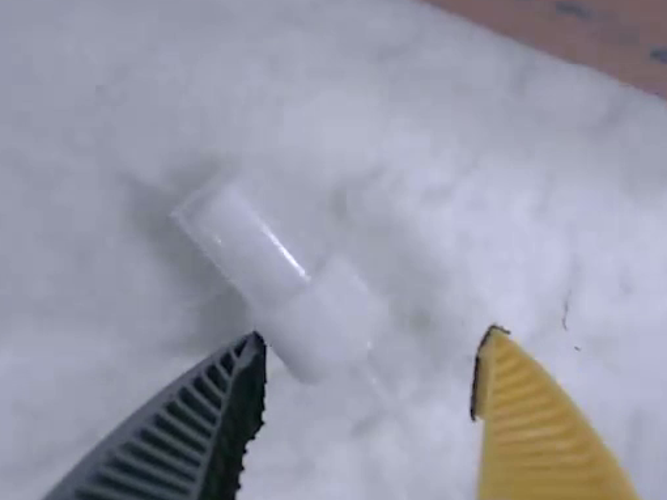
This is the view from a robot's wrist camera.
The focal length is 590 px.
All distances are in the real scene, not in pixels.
Query: Measure how far the point at (100, 233) and the point at (587, 395) are from each other.
Result: 13.6 centimetres.
Query: What is the distance between the camera and the point at (134, 284)?
Result: 12.8 centimetres.
Query: How far off is the point at (100, 233) from whoever took this picture?
Result: 12.4 centimetres.
Query: What depth would a depth sensor at the camera report for the point at (522, 464)?
Result: 9.2 centimetres.
